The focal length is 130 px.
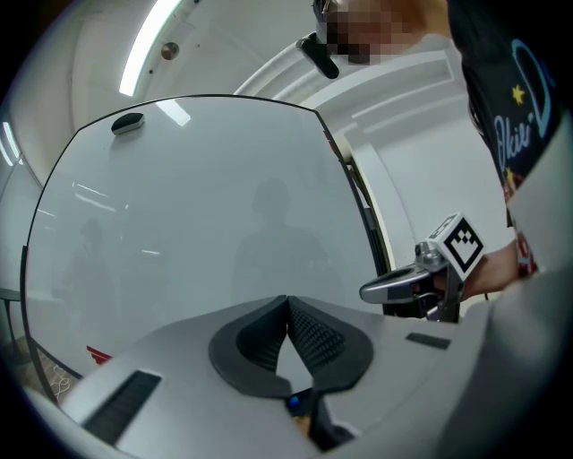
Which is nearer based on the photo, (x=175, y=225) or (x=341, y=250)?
(x=175, y=225)

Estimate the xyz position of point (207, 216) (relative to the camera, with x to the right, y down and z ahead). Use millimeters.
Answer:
(-143, -24, 227)

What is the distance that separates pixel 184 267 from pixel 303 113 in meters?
0.64

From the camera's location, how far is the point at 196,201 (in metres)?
0.23

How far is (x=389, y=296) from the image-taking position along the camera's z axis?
145 mm

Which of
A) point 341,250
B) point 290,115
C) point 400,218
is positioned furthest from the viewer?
point 400,218

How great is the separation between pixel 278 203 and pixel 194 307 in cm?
24.6

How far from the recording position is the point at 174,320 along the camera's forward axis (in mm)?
157

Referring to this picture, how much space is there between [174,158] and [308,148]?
36.1 cm

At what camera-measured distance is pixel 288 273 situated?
241 millimetres

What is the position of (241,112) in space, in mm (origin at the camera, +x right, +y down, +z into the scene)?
(-144, -381, 346)

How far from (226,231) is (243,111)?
16.24 inches

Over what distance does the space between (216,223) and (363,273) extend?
338 mm

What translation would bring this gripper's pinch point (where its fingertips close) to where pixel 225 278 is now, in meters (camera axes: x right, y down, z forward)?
(-0.108, 0.028, 0.096)

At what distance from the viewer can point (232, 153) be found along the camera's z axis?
28.5 cm

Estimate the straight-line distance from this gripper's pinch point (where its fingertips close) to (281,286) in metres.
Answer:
0.13

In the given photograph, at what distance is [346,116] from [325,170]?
2.433ft

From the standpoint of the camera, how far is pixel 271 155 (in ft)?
1.04

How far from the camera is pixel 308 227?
0.930 feet

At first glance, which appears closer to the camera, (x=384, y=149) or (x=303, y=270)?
(x=303, y=270)

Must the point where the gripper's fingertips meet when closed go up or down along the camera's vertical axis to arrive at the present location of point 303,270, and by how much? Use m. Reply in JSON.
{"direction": "down", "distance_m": 0.025}

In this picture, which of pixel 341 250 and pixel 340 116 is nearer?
pixel 341 250

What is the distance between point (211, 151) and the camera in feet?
0.89

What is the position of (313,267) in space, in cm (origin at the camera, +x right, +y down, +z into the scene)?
(5.6, 7.6, 25.9)

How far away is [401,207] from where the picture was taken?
48.7 cm

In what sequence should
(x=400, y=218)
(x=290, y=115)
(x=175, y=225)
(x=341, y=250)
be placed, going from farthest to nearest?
(x=400, y=218) > (x=290, y=115) > (x=341, y=250) > (x=175, y=225)

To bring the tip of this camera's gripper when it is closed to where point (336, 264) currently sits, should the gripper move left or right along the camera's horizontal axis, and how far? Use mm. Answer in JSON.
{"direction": "right", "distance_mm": 101}
